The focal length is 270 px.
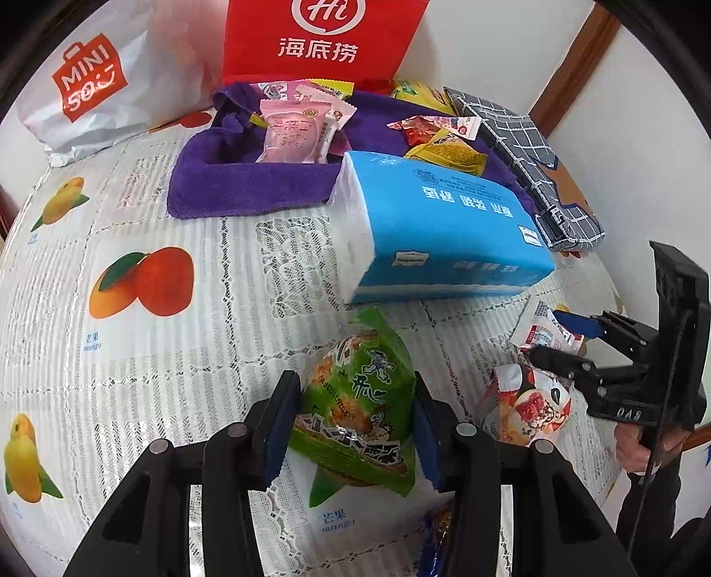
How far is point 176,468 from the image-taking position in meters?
0.057

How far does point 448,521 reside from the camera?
103mm

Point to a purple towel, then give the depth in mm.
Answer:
(249,187), 160 mm

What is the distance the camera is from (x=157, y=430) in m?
0.104

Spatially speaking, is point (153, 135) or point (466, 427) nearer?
point (466, 427)

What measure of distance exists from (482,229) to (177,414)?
0.651ft

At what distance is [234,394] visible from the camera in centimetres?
12.6

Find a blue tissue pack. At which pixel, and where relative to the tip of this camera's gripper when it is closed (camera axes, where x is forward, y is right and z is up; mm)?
(439, 226), offset (3, 47, 78)

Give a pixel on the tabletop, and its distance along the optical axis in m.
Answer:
(177, 355), 0.125 m

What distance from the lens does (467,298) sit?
0.195 meters

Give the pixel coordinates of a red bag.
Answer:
[320,40]

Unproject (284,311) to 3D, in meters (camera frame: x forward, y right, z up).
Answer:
(0.153, -0.038, -0.002)

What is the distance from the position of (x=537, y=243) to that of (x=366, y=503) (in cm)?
20.3

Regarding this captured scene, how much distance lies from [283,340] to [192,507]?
10.6cm

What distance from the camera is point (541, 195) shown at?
0.866 ft

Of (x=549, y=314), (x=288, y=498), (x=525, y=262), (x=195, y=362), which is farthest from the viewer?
(x=549, y=314)

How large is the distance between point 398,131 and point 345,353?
12.62 inches

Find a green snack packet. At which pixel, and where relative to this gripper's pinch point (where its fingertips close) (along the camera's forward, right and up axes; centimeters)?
[355, 408], offset (-3.6, 0.2, -0.1)

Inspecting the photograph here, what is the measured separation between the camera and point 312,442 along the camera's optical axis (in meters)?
0.099

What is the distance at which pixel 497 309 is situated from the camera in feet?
0.654

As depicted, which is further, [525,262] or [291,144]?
[291,144]

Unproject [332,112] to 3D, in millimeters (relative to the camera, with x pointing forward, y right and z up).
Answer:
(185, -15, 164)

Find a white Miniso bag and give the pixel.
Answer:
(97,89)
